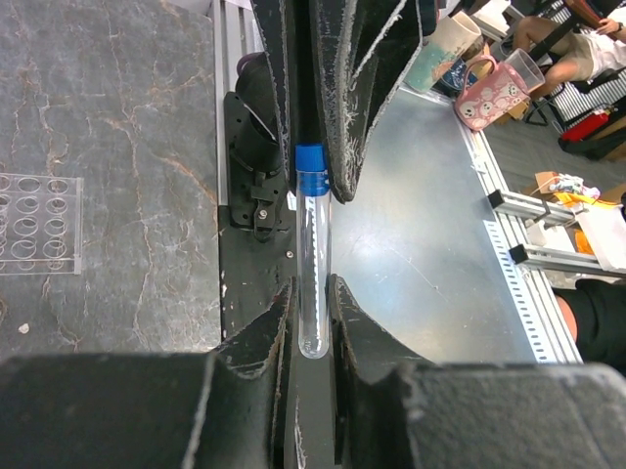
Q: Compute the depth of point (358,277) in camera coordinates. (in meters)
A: The camera is 0.466 meters from point (358,277).
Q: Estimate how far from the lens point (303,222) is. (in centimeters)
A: Close to 13.2 centimeters.
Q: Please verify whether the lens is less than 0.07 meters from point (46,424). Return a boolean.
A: true
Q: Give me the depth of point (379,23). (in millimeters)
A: 128 millimeters, roughly.
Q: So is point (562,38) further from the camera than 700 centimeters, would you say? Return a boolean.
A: false
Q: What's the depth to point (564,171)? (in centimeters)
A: It's 349.9 centimeters away.
